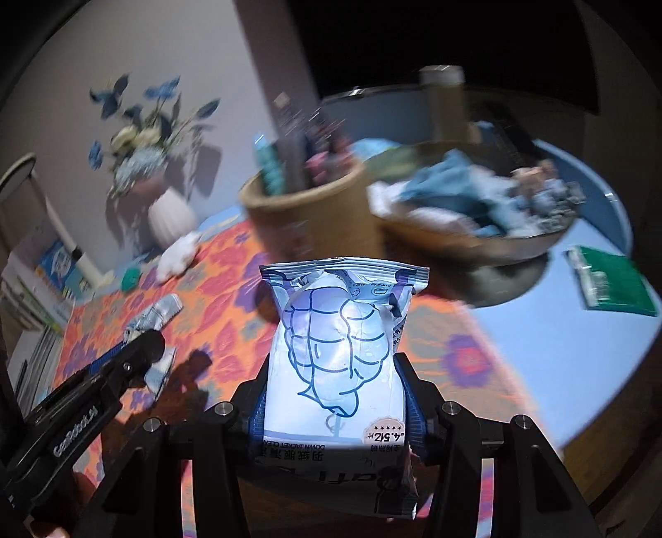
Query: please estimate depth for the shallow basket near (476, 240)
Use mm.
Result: 156
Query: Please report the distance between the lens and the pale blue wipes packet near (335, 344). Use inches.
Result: 3.6
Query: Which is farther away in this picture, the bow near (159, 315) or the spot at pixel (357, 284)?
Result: bow near (159, 315)
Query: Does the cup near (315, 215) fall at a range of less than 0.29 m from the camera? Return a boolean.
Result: True
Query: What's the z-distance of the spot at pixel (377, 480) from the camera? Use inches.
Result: 2.8
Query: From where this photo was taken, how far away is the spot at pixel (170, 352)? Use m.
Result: 0.137
